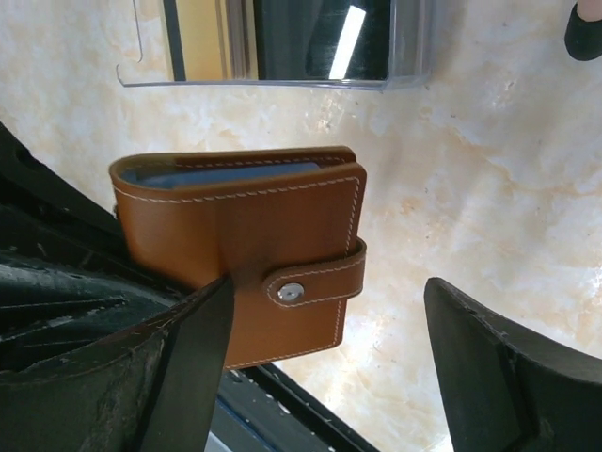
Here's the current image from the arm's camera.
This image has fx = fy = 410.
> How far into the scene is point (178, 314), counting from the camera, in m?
It's roughly 0.107 meters from the lens.
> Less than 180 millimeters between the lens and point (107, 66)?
No.
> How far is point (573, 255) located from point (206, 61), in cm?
I get 25.8 centimeters.
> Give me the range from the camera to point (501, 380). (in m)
0.078 meters or so.
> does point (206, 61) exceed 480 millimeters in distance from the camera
No.
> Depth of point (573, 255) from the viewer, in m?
I'd say 0.209 meters.
